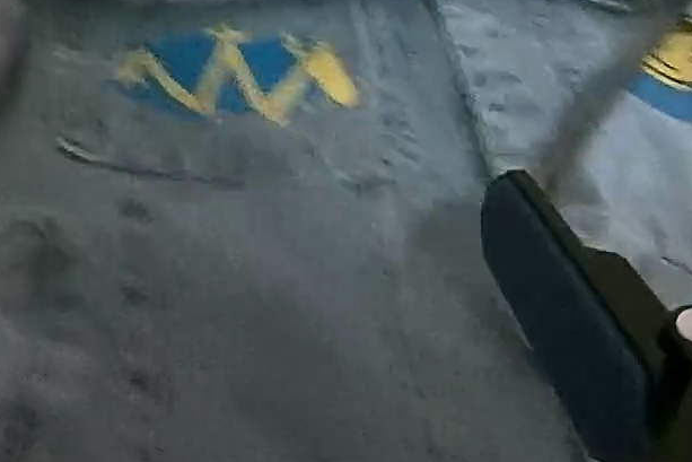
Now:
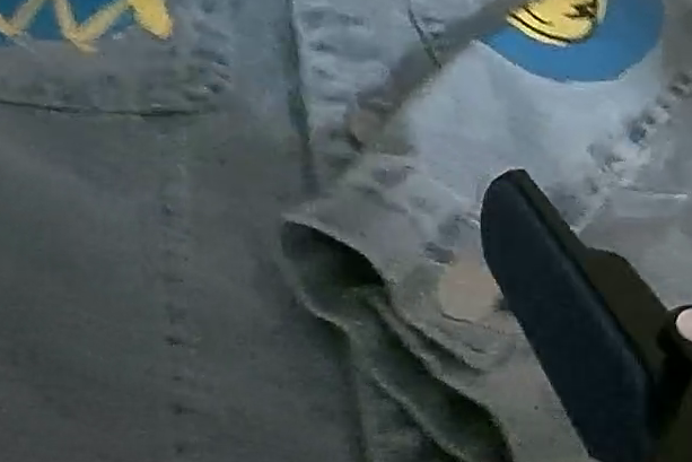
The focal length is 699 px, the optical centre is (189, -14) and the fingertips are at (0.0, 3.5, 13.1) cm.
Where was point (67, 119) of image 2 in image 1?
[276, 193]
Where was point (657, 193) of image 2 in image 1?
out of view
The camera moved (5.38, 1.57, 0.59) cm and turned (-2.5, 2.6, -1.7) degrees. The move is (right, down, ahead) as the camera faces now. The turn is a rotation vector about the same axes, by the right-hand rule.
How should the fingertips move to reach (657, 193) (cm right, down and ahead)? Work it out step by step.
Same point in image 1: out of view, so can't triangulate
Depth ≈ 19.1 cm
Right of the camera ≈ 16.0 cm
Down from the camera ≈ 7.1 cm
Offset = (right, down, depth) - fingertips = (16.0, 7.1, 19.1) - (0.0, 3.5, 13.1) = (16.0, 3.6, 6.0) cm
Between the fingers? no
